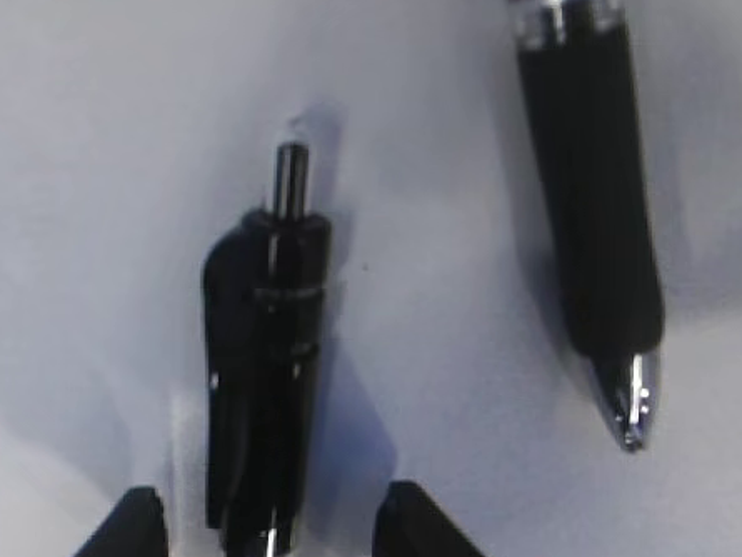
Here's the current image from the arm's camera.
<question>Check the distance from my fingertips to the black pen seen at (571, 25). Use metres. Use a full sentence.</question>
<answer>The black pen seen at (571, 25) sits 0.075 m from the gripper's fingertips.</answer>
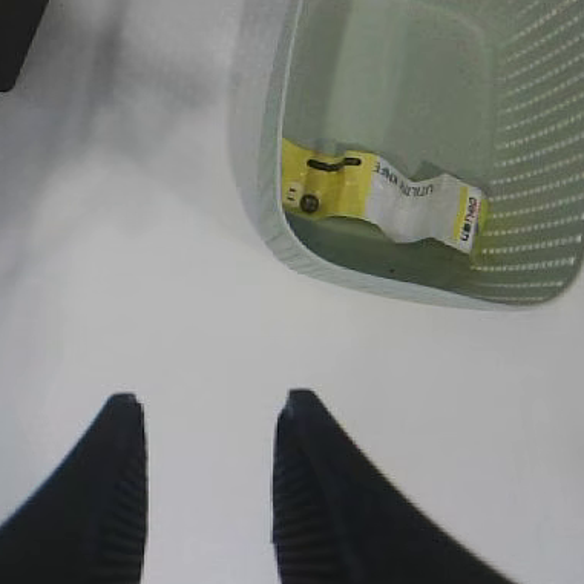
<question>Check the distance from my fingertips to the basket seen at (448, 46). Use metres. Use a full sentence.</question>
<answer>The basket seen at (448, 46) sits 0.391 m from the gripper's fingertips.</answer>
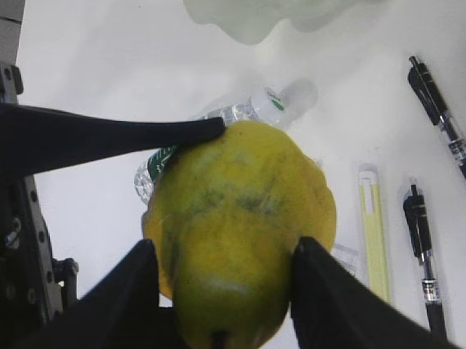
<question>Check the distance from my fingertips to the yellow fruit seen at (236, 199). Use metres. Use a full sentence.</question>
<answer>The yellow fruit seen at (236, 199) sits 0.019 m from the gripper's fingertips.</answer>
